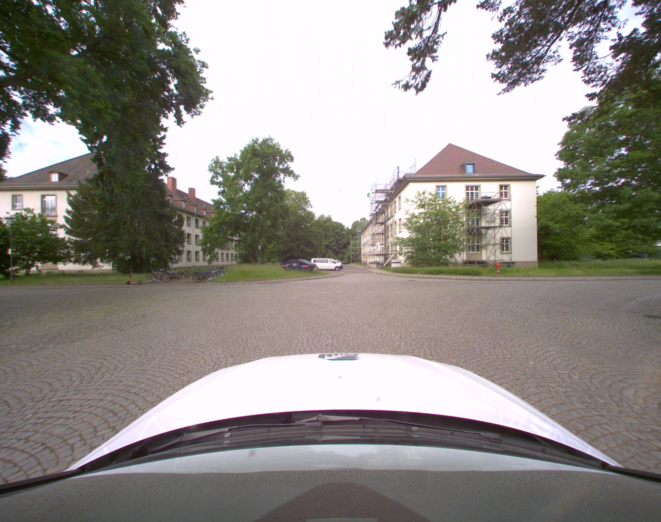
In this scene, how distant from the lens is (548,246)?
40.2 meters

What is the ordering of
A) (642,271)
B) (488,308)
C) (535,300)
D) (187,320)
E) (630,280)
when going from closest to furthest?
(187,320) < (488,308) < (535,300) < (630,280) < (642,271)

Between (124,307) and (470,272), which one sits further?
(470,272)

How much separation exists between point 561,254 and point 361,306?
174 ft

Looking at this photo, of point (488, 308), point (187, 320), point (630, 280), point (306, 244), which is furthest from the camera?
point (306, 244)

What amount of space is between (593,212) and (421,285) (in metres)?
21.7

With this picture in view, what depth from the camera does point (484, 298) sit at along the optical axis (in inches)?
376

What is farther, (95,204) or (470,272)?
(95,204)

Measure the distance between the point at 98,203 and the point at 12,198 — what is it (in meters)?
22.0

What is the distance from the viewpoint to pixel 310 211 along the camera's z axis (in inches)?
2546

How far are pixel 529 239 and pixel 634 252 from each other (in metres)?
31.6

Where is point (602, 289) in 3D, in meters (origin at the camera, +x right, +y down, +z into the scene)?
(12.29, 1.38, 11.38)

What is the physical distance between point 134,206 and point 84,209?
3.97 metres

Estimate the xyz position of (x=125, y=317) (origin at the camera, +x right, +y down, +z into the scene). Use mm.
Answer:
(-6280, 1717, 7394)

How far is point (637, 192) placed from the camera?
62.6 feet

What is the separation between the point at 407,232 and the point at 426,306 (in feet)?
90.9

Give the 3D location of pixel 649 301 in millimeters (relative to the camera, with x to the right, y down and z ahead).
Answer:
(11212, 1482, 8818)

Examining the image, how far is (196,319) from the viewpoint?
22.3ft

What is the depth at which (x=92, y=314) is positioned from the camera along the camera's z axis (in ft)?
26.2

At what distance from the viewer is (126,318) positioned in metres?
7.20

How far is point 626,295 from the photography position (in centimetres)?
998

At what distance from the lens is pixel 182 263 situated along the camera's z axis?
4841cm

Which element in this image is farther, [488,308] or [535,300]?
[535,300]
